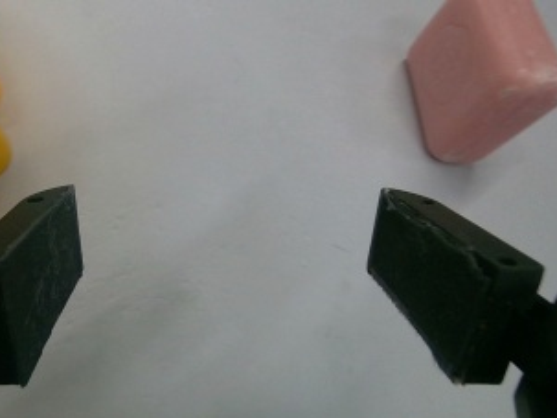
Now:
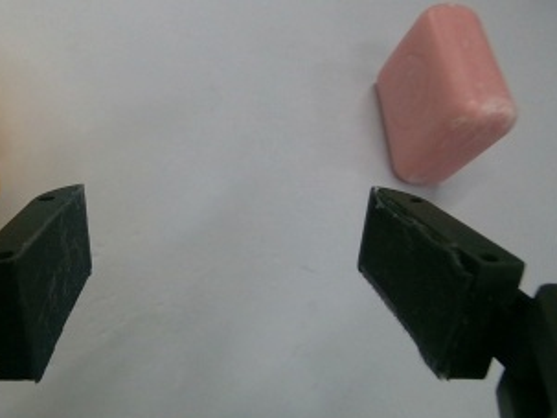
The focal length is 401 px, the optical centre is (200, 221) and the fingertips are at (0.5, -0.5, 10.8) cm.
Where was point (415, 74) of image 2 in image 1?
[454, 45]
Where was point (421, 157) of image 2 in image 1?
[459, 133]
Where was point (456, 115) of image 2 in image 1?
[504, 85]
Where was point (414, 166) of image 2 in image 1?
[450, 143]
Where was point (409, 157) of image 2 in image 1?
[444, 134]
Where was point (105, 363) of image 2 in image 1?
[115, 344]
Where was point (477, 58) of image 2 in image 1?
[525, 24]
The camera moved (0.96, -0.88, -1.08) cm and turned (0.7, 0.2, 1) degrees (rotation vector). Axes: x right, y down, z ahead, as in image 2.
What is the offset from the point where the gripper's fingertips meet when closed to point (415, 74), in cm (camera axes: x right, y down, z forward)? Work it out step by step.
Same point in image 1: (454, 45)
Lens distortion: small
With the camera's turn undone = (454, 45) rotated by (-0.7, -0.2, -1) degrees = (448, 47)
Parallax in x = 448 - 415 = 33 px
Pixels from centre = 448 - 200 = 248 px
Depth = (focal length × move right - pixels from centre × move ahead) / parallax = (401 × 0.96 - 248 × (-1.08)) / 33 = (384.96 - (-267.84)) / 33 = 652.8 / 33 = 19.8 cm
Right of the camera = (x - centre x) × depth / focal length = (415 - 200) × 19.8 / 401 = 10.6 cm
Down from the camera = (y - centre y) × depth / focal length = (74 - 221) × 19.8 / 401 = -7.3 cm
From the fingertips = (right, down, depth) - fingertips = (10.6, -7.3, 19.8) - (0.5, -0.5, 10.8) = (10.1, -6.8, 9.0) cm
If I closed now, would that point be between the fingertips? no
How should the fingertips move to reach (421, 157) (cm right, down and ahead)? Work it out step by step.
Same point in image 1: (459, 133)
Lens distortion: small
With the camera's turn undone = (459, 133) rotated by (-0.7, -0.2, -1) degrees = (455, 134)
Parallax in x = 455 - 421 = 34 px
Pixels from centre = 455 - 200 = 255 px
Depth = (focal length × move right - pixels from centre × move ahead) / parallax = (401 × 0.96 - 255 × (-1.08)) / 34 = (384.96 - (-275.4)) / 34 = 660.36 / 34 = 19.4 cm
Right of the camera = (x - centre x) × depth / focal length = (421 - 200) × 19.4 / 401 = 10.7 cm
Down from the camera = (y - centre y) × depth / focal length = (157 - 221) × 19.4 / 401 = -3.1 cm
From the fingertips = (right, down, depth) - fingertips = (10.7, -3.1, 19.4) - (0.5, -0.5, 10.8) = (10.2, -2.6, 8.6) cm
If I closed now, would that point be between the fingertips? no
